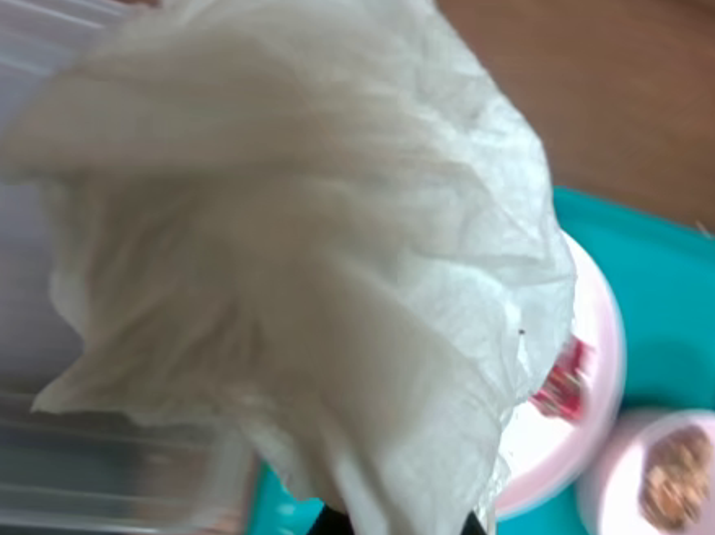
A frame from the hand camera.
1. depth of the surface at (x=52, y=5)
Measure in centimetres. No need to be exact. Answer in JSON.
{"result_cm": 27}
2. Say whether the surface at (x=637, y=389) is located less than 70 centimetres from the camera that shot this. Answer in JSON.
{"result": true}
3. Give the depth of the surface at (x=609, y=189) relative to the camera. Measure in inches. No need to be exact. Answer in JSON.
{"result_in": 13}
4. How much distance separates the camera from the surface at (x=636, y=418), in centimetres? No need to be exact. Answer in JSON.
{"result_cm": 33}
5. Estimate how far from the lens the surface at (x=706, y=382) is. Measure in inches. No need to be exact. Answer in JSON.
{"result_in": 14}
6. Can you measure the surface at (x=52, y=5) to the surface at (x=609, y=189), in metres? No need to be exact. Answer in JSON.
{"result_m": 0.33}
